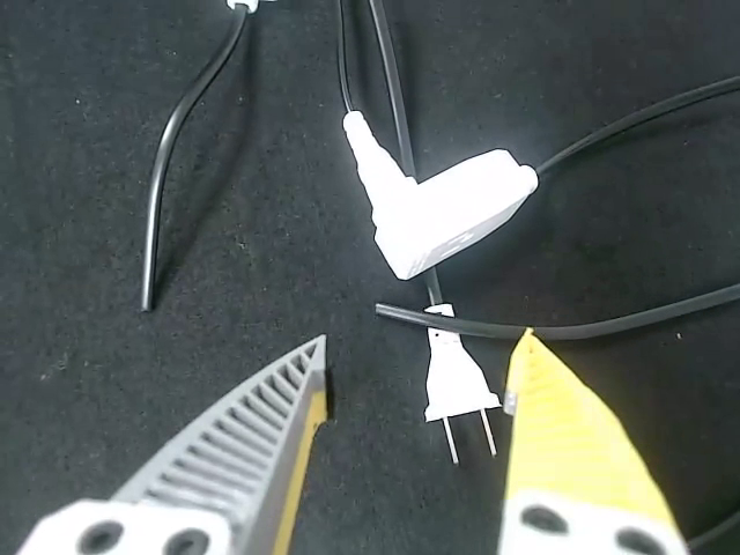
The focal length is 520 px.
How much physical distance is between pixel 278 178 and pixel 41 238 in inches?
3.77

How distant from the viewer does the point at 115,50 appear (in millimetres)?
217

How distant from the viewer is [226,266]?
0.198m

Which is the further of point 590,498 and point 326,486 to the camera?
point 326,486

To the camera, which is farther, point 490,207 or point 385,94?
point 385,94

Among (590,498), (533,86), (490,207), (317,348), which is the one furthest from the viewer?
(533,86)

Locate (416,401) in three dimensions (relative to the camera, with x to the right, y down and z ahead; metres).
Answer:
(0.021, 0.046, 0.185)

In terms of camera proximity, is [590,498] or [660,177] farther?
[660,177]

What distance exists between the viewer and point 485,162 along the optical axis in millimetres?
171

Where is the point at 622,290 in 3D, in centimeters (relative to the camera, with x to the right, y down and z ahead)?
(9.3, 0.7, 18.6)

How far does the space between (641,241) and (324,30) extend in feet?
0.475

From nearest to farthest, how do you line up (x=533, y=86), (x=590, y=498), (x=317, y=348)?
(x=590, y=498) < (x=317, y=348) < (x=533, y=86)

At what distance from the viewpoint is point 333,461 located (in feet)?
0.604

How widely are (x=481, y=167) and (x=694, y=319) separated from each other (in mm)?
92

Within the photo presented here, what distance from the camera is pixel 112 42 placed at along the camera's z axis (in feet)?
0.715

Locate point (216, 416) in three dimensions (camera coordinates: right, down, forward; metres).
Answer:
(-0.026, 0.027, 0.098)

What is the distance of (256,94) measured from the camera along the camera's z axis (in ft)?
0.686

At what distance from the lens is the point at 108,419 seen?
0.193 m

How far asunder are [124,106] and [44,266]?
7.0 centimetres

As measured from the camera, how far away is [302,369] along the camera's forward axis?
11.9 centimetres

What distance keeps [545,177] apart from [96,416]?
7.34 inches

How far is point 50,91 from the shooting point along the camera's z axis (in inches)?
8.53

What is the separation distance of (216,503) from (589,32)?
20.8 centimetres
